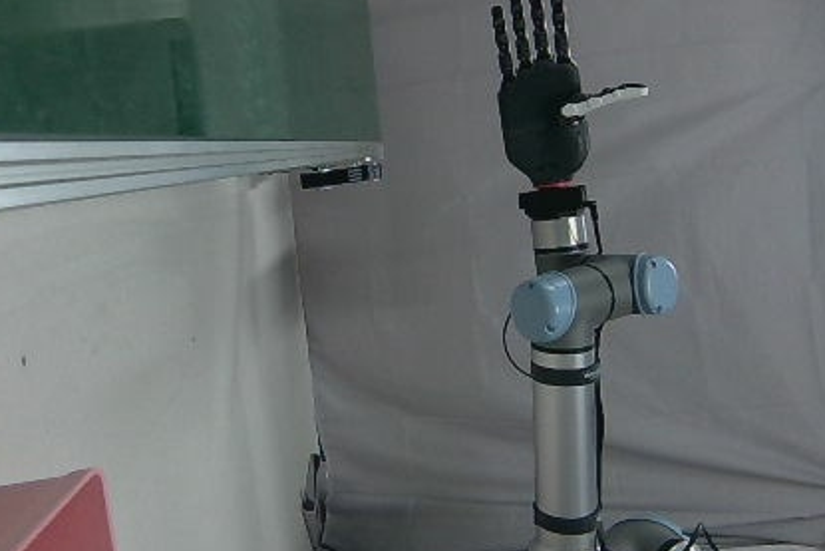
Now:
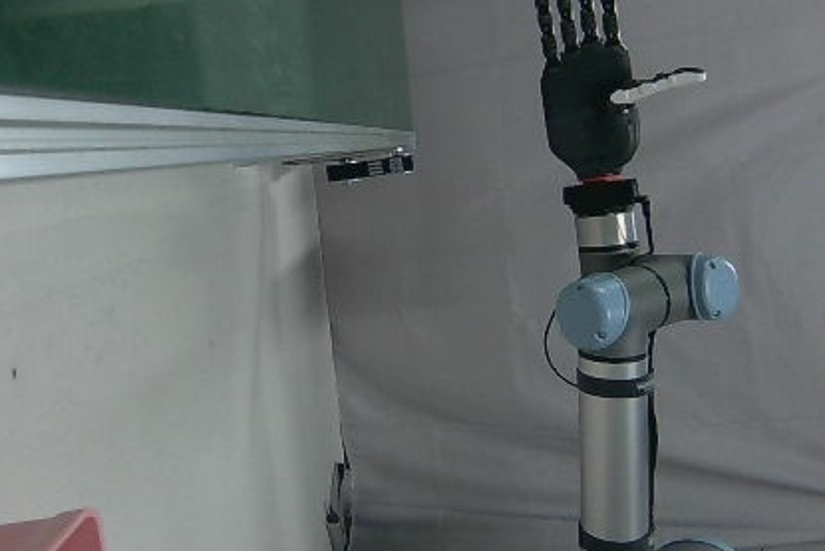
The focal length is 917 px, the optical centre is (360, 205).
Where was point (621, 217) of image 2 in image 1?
[572, 221]
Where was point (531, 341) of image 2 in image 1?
[493, 337]
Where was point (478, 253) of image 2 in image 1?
[444, 255]
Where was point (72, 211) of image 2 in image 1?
[71, 219]
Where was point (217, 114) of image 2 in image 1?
[204, 141]
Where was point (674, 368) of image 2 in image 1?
[628, 362]
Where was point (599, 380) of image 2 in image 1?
[550, 370]
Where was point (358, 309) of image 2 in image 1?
[332, 308]
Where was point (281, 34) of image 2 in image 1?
[256, 68]
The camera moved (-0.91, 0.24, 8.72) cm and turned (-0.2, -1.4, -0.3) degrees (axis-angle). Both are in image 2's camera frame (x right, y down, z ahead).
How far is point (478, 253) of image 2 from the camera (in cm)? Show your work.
In image 1: (444, 255)
Lens distortion: small
With the camera's turn undone = (444, 255) rotated by (0.2, 1.4, 0.3) degrees = (466, 252)
Shift in x = 466 - 478 = -12 px
Pixels from centre = 466 - 360 = 106 px
Depth = (focal length * move right - pixels from centre * move ahead) / shift = (917 * (-0.91) - 106 * 8.72) / (-12) = (-834.47 - 924.32) / (-12) = -1758.79 / (-12) = 146.6 cm
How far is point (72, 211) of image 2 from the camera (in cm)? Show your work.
In image 1: (71, 219)
Lens distortion: small
With the camera's turn undone = (71, 219) rotated by (0.2, 1.4, 0.3) degrees = (95, 214)
Shift in x = 95 - 72 = 23 px
Pixels from centre = 95 - 360 = -265 px
Depth = (focal length * move right - pixels from centre * move ahead) / shift = (917 * (-0.91) - (-265) * 8.72) / 23 = (-834.47 - (-2310.8)) / 23 = 1476.33 / 23 = 64.2 cm
